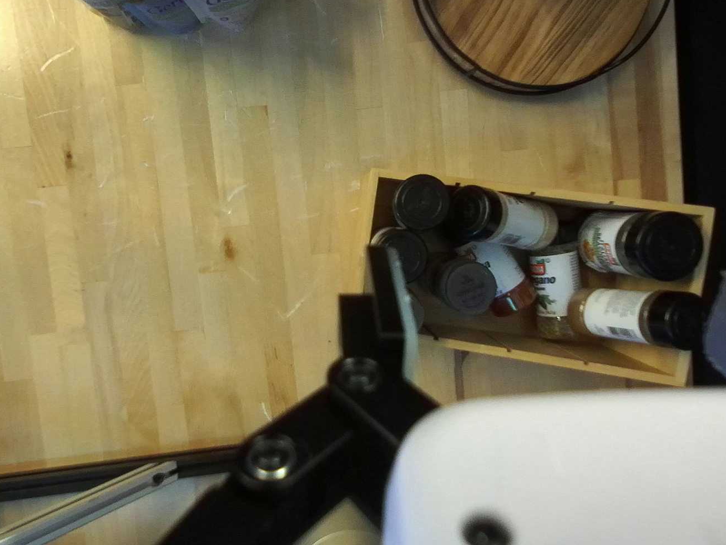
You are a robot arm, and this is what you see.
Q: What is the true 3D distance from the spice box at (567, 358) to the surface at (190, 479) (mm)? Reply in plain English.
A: That's roughly 376 mm.
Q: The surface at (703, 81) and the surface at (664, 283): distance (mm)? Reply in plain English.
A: My estimate is 428 mm.
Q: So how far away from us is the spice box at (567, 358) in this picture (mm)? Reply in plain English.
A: It's about 506 mm away.
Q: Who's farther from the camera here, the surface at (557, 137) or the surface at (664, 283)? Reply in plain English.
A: My answer is the surface at (557, 137).
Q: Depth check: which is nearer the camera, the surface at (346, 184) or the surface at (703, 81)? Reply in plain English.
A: The surface at (346, 184) is nearer the lens.
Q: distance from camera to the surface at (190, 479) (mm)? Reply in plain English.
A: Approximately 577 mm.
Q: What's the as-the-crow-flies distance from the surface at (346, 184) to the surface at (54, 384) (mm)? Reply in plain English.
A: They're about 349 mm apart.
